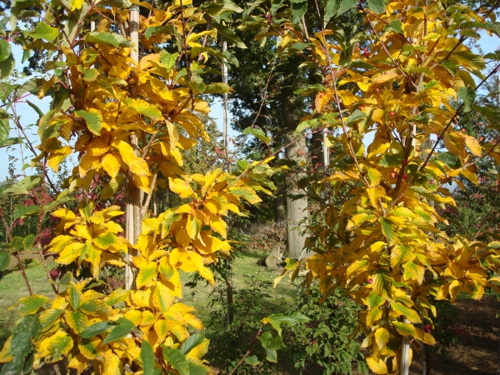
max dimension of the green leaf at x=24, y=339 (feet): 0.3
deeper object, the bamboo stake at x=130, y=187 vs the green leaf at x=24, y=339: bamboo stake
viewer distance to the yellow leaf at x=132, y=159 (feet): 3.9
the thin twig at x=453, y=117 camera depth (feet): 4.2
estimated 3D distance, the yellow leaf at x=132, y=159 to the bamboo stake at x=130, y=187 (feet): 0.5
